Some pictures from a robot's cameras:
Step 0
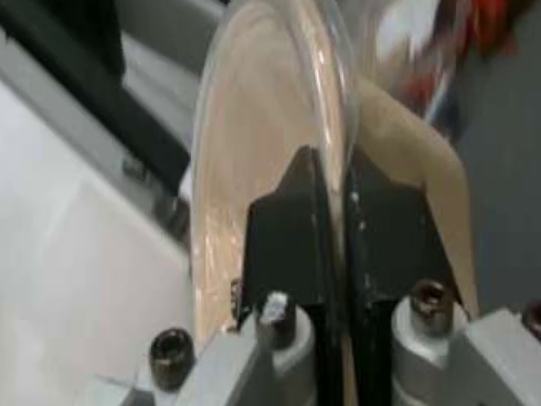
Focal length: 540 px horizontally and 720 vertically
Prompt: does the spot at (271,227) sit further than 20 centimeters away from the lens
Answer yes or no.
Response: no

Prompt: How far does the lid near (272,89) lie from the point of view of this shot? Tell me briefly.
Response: The lid near (272,89) sits about 19.3 centimeters away.

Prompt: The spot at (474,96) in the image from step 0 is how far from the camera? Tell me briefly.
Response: Estimated at 34.9 centimeters.

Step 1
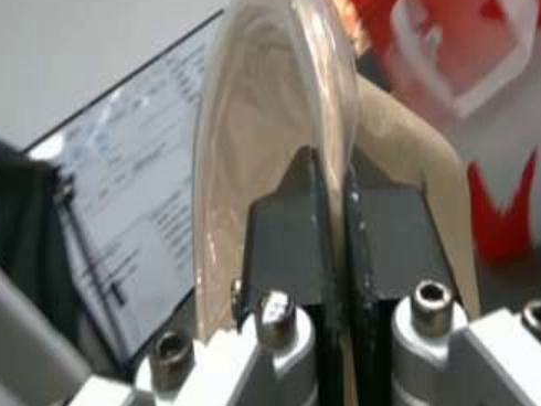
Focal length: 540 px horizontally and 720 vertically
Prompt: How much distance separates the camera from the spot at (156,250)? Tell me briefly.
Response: It's about 269.4 centimeters away.

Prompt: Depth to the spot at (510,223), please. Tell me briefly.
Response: Roughly 56.7 centimeters.

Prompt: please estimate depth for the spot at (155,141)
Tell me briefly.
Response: Approximately 282.1 centimeters.

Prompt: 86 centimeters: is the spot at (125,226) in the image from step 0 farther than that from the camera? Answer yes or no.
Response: no

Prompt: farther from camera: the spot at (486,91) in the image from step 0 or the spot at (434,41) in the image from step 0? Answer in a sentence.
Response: The spot at (434,41) in the image from step 0 is more distant.

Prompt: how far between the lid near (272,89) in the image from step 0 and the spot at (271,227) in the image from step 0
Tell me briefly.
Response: approx 8.4 centimeters

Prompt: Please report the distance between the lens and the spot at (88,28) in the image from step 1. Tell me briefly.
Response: Approximately 283.9 centimeters.

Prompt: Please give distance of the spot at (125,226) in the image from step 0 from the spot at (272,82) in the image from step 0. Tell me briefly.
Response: It comes to 52.6 centimeters.

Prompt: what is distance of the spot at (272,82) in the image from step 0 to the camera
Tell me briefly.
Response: It's about 19.2 centimeters away.

